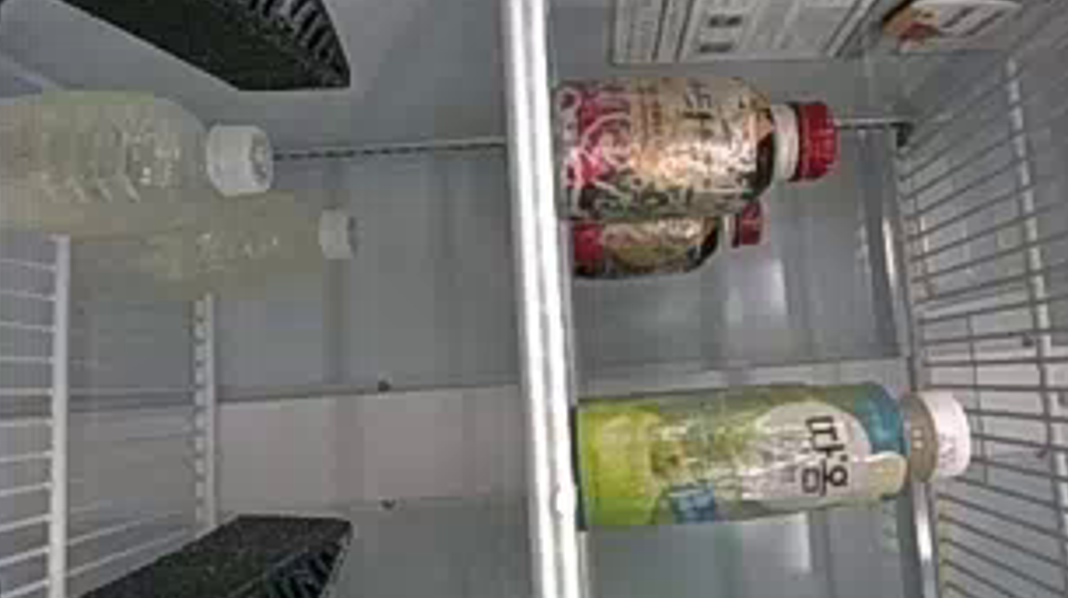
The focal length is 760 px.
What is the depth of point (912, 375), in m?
0.61
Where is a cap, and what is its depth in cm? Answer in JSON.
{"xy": [236, 145], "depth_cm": 32.7}
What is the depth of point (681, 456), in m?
0.32
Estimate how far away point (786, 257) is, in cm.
63.6
